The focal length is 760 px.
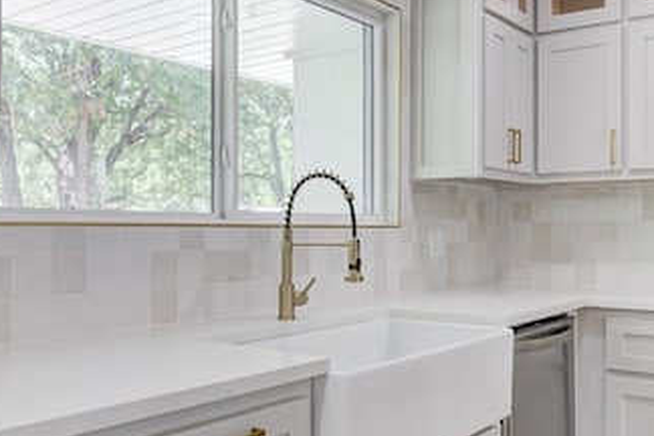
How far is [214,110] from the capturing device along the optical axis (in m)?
2.29

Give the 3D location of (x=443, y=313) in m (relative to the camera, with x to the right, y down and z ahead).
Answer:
(0.37, 0.31, 2.44)

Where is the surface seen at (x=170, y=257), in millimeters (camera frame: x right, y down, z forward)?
(-430, 108, 2040)

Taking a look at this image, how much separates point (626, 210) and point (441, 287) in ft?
3.02

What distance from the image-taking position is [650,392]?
9.46 feet

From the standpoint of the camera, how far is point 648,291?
11.0ft

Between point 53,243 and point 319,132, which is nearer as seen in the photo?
point 53,243

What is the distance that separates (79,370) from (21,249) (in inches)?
17.5

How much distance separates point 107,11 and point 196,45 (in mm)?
319

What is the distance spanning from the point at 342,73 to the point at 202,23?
2.72 feet

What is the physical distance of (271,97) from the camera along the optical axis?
2.60 metres

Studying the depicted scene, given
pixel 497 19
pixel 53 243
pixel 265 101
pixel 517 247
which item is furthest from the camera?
pixel 517 247

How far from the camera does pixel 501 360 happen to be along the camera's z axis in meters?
2.14

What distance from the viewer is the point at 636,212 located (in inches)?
136

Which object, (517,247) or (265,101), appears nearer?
(265,101)

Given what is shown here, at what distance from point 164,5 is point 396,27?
117 centimetres

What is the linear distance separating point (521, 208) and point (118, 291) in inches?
94.1

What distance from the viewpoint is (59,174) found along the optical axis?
1846 millimetres

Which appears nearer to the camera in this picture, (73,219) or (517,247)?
(73,219)

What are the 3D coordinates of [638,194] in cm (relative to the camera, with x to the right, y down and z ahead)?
(137, -10, 344)

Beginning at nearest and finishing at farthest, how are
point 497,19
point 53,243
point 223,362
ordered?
1. point 223,362
2. point 53,243
3. point 497,19

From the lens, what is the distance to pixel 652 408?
9.47 feet

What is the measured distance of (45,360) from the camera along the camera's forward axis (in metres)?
1.45
